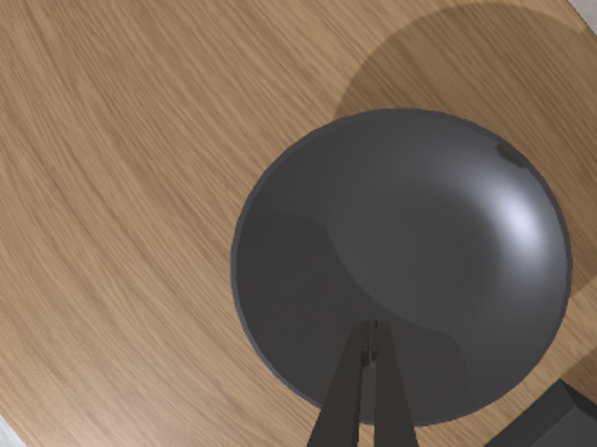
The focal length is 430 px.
- From where this photo was taken, how far away is the bowl at (402, 258) (centimeters)?
- 20.7 centimeters.
- Measure the spot at (150, 163) to the spot at (466, 87), straight line. Measure in centimeters.
- 17.4 centimeters.
- Please tell me the depth of the spot at (466, 87) as seen from the camera. Measure in centimeters.
- 18.5 centimeters.
